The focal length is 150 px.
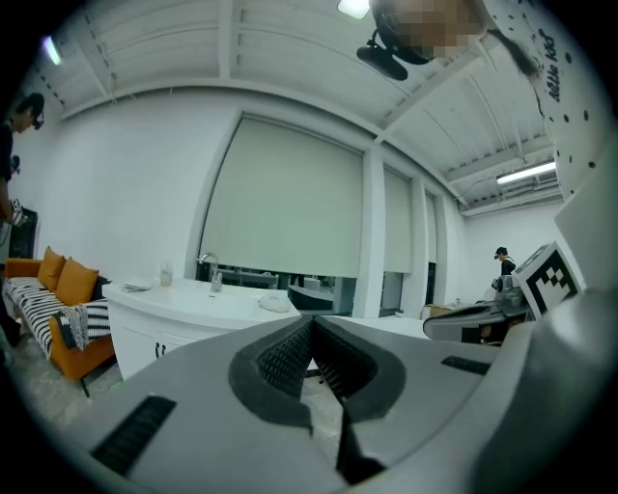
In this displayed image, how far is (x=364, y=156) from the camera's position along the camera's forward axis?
168.8 centimetres

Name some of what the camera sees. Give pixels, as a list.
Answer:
- orange sofa (58,298)

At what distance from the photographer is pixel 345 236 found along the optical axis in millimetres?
1506

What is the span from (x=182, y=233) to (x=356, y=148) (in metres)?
2.107

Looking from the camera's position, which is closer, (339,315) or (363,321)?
(363,321)

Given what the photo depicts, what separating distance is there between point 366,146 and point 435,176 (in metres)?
1.537

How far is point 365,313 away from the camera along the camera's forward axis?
1.339 m

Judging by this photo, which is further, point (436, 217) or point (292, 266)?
point (436, 217)

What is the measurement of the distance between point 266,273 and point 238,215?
3.350 ft

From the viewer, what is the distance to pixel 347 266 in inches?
58.54

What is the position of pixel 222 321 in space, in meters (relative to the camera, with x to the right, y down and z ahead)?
(-0.350, 0.306, 0.489)

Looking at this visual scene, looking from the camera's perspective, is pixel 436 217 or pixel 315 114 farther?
pixel 436 217

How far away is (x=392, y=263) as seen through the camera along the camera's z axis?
1.745 metres

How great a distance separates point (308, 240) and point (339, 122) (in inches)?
58.38

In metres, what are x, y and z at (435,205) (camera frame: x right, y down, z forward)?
(2.520, -0.795, 2.359)

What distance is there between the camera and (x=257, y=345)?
5.8cm

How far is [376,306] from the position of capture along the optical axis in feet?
4.557

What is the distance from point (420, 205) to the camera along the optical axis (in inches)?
74.07
